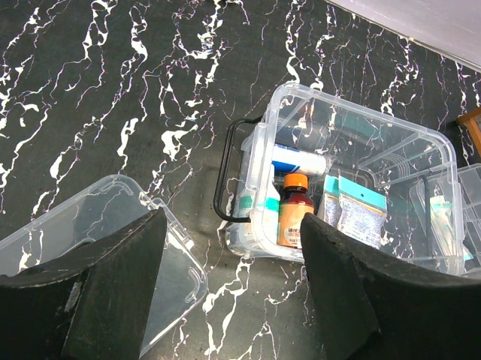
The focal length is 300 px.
Which direction, left or right as seen in the image, should the lid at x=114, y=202 be nudged to get it farther from the orange cap at x=293, y=179? left
If I put my fingers on the right side of the orange cap at x=293, y=179, from the camera's view, are they between the orange cap at x=293, y=179 and the lid? no
